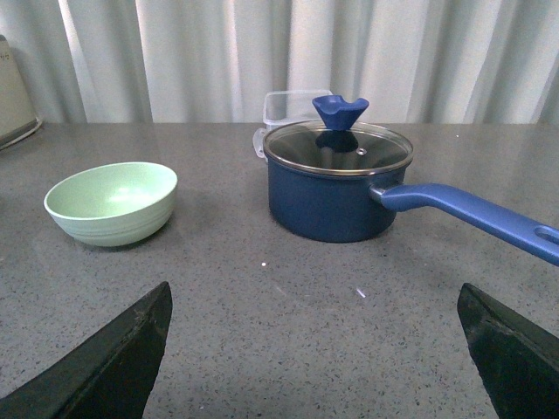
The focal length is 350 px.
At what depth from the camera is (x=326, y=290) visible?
1.057 ft

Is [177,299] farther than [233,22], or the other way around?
[233,22]

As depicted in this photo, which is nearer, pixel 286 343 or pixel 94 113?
pixel 286 343

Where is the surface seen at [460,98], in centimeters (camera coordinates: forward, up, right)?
(76.1, 25.5, 39.9)

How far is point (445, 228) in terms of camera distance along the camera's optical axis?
1.343ft

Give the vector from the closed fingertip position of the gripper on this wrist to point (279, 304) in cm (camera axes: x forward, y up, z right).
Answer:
(20.7, -5.7, -0.8)

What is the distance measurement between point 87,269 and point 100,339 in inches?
12.38

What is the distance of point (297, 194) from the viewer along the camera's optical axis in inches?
14.38

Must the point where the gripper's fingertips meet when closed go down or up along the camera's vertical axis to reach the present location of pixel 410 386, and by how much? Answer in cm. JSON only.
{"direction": "down", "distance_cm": 9.8}

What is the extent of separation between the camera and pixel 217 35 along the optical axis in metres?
0.697

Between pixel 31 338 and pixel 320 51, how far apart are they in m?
0.665

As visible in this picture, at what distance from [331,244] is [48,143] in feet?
1.981

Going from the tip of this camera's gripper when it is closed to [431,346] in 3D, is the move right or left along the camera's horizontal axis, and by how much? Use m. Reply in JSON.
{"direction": "right", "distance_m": 0.110}

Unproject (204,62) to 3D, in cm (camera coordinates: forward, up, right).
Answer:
(72.9, 31.9, -15.8)

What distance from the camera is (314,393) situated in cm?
23.6

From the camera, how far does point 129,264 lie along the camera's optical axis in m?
0.352

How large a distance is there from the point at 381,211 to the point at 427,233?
0.076 meters

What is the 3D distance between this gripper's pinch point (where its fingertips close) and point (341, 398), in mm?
171

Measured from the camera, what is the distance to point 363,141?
39.4 centimetres

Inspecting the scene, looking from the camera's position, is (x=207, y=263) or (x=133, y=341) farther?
(x=207, y=263)

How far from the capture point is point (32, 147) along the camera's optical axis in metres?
0.649

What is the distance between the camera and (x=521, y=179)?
20.98 inches

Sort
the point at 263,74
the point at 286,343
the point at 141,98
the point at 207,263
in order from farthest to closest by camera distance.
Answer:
the point at 141,98
the point at 263,74
the point at 207,263
the point at 286,343

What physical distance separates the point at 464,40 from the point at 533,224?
2.075ft

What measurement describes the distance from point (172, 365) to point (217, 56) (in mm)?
640

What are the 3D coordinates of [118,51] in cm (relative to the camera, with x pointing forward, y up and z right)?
(71.9, 34.0, -33.7)

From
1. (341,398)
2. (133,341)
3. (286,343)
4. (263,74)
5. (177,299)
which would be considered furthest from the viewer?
(263,74)
